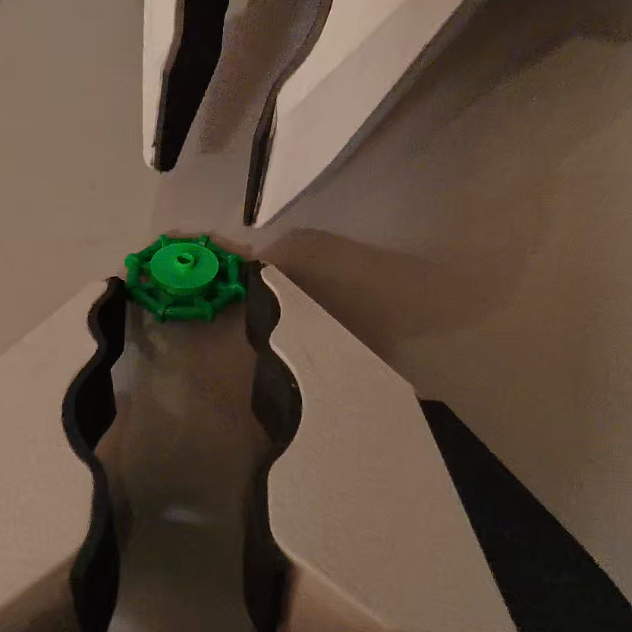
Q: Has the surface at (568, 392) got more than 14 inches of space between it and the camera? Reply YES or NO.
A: NO
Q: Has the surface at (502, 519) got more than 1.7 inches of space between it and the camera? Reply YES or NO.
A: YES
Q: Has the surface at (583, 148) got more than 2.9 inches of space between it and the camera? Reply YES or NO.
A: YES
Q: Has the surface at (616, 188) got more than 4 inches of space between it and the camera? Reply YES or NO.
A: YES
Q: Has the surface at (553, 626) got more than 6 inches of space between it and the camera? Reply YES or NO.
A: NO
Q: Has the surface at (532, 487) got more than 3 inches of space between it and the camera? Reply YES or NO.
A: YES
